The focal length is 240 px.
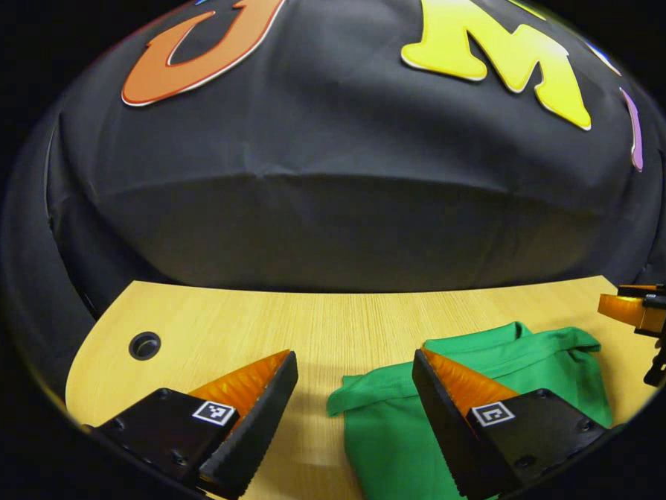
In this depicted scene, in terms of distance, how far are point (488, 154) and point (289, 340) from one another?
0.36 metres

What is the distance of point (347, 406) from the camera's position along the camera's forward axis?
18.4 centimetres

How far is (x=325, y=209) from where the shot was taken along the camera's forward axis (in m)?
0.28

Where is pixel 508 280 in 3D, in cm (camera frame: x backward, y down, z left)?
(-33.4, 5.9, -30.8)

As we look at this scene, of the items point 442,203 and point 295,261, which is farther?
point 295,261

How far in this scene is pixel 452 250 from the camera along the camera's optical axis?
30.3 centimetres

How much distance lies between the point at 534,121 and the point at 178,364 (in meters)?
0.60

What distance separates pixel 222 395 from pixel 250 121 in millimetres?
279

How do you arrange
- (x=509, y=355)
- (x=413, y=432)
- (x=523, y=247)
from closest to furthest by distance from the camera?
(x=413, y=432), (x=509, y=355), (x=523, y=247)

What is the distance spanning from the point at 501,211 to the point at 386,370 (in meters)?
0.28

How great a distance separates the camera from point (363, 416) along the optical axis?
0.576 ft

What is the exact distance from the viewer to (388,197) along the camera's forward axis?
0.27m

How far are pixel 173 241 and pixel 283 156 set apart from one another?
225 mm

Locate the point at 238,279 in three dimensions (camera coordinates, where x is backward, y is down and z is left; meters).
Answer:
(-0.345, 0.050, 0.147)

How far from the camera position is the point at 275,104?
211mm

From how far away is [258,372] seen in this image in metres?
0.11

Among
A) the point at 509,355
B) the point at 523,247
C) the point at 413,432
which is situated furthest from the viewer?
the point at 523,247

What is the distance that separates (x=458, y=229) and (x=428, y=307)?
133 mm

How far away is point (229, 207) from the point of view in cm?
27.9

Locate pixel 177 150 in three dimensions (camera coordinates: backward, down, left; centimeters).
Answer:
(-23.2, -14.4, 20.3)

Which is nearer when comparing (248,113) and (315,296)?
(248,113)

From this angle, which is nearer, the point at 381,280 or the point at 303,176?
the point at 303,176

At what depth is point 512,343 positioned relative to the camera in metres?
0.21
